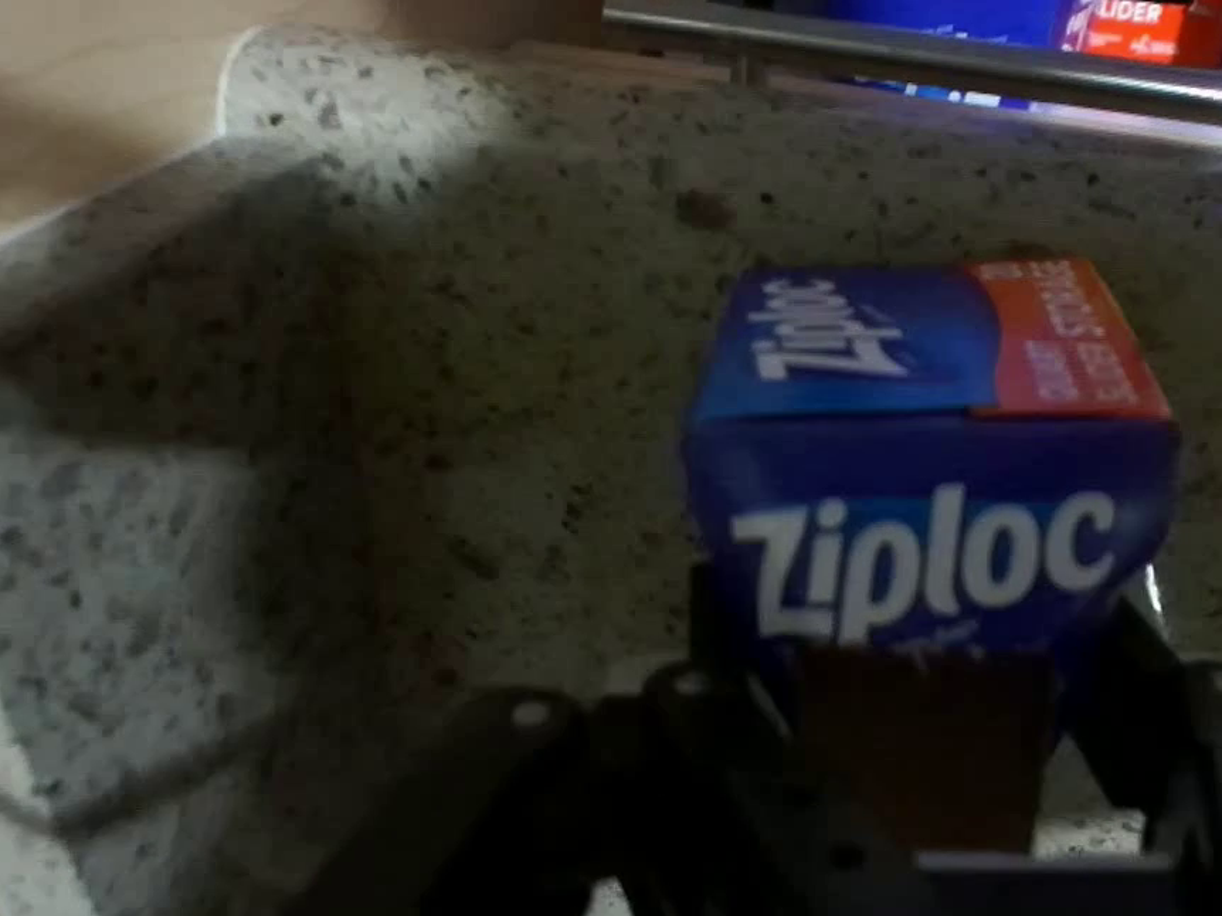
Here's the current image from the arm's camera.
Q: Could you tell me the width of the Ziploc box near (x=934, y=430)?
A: Something like 60 mm.
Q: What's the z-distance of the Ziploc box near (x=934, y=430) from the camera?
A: Depth: 124 mm.
